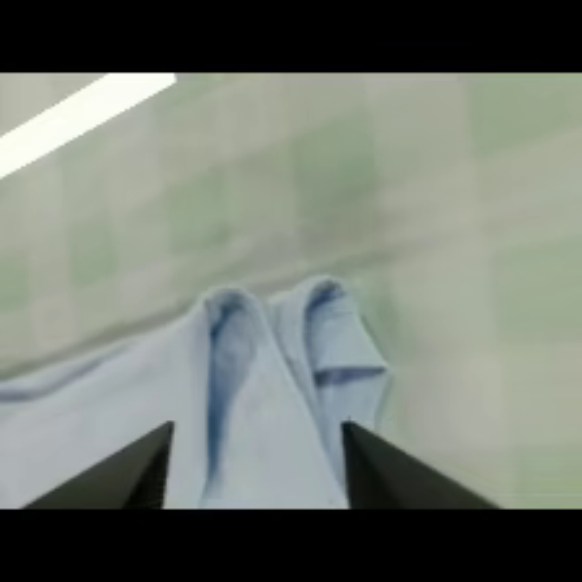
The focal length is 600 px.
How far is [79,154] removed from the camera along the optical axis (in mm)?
359

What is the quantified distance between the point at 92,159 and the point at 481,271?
0.23m

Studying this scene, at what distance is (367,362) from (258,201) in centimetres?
9.6

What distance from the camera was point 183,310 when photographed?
320 millimetres

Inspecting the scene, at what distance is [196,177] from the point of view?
1.032 feet

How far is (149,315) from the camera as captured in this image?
33.3 centimetres

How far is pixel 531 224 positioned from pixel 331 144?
0.310ft

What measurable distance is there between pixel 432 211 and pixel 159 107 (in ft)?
0.53

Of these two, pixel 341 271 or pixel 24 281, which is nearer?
pixel 341 271

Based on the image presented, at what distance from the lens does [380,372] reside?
0.871 ft

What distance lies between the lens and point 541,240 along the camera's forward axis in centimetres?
23.0

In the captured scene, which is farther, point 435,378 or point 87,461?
point 87,461

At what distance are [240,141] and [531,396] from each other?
0.18 meters

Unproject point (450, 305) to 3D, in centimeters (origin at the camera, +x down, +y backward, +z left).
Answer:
(-0.8, -24.9, -8.3)

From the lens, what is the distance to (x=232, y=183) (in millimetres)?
303

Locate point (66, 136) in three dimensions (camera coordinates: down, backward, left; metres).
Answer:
(-0.114, -0.364, 0.113)

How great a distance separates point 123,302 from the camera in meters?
0.34

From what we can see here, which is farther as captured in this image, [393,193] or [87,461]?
[87,461]

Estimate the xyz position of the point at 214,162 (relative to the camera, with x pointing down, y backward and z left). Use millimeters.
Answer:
(-84, -308, 20)

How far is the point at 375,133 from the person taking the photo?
0.26 meters

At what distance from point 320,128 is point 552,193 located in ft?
0.34
